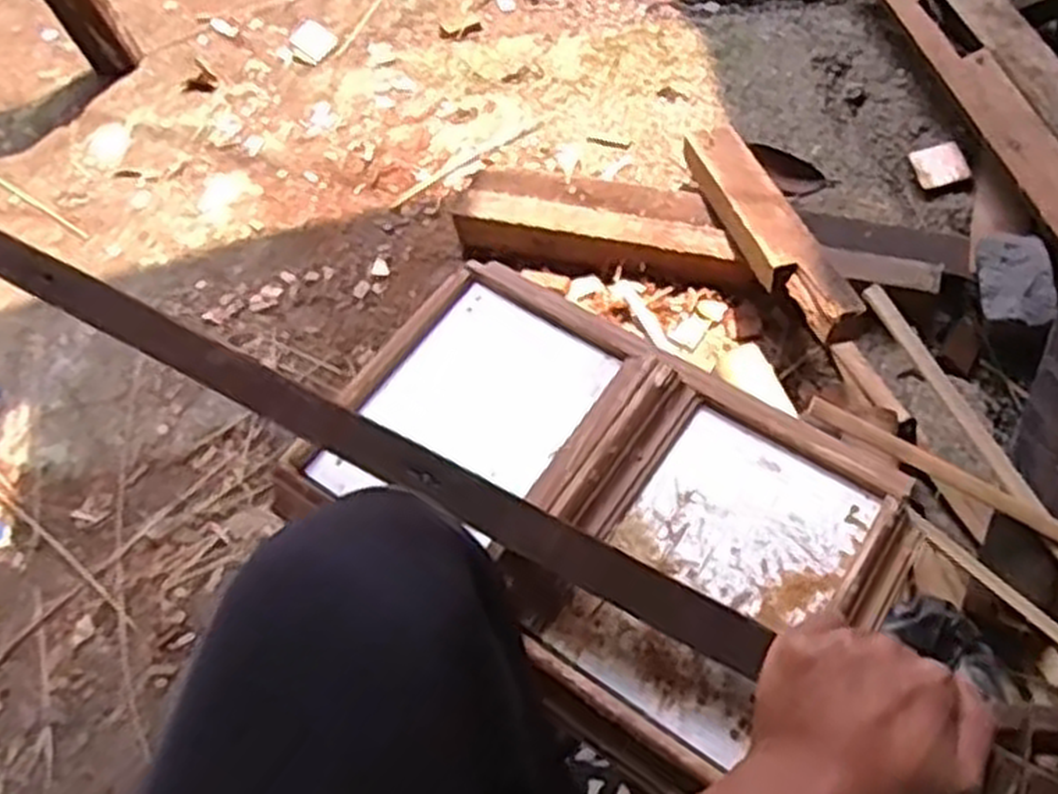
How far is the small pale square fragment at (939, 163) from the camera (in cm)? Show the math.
Endpoints: (914, 174), (966, 159)
Real size ~ 6.4 cm
Apparent size = sqrt((966 - 914)**2 + (174 - 159)**2) = 54 px
Focal length ~ 950 px
Depth = focal length * real size / apparent size = 950 * 6.4 / 54 = 112.6 cm
